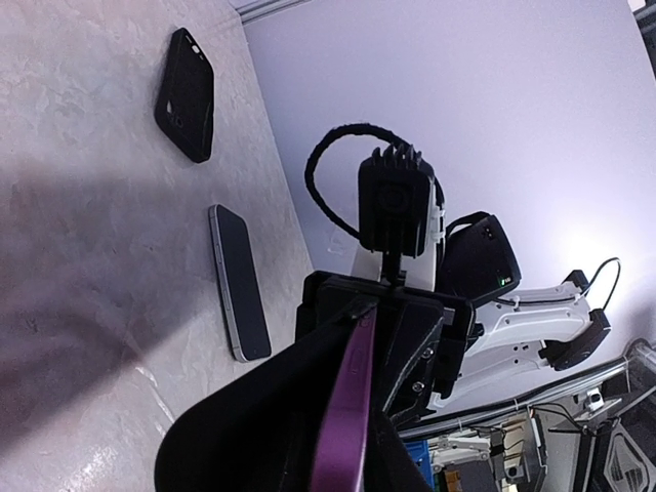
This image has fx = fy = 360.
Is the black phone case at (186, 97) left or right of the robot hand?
Left, that's it.
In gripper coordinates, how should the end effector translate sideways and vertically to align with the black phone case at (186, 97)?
Go 135 millimetres left and 79 millimetres up.
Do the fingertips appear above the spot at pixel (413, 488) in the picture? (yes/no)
Yes.
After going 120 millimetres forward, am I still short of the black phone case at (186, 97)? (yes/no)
Yes.
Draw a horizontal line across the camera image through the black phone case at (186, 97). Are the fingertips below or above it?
The fingertips appear below the black phone case at (186, 97) in the camera image.
